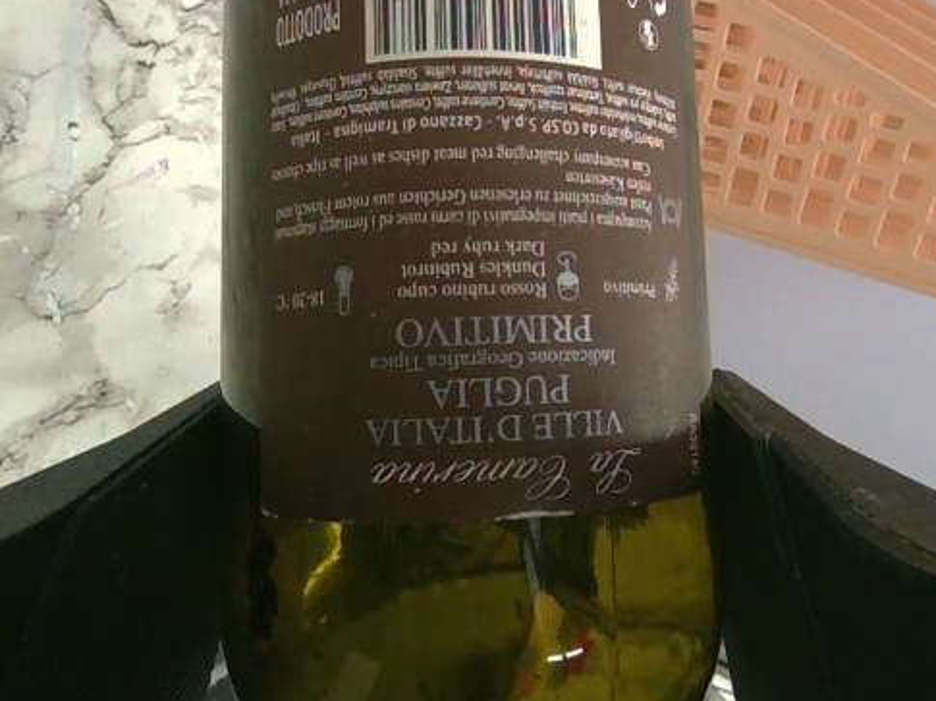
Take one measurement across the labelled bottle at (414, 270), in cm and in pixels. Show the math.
Physical size ≈ 6.5 cm
Opposite edges: (224, 270), (703, 270)
Size in the image = 703 - 224 = 479 px
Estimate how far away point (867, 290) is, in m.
0.766
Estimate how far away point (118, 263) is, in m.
0.281
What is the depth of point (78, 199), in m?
0.259
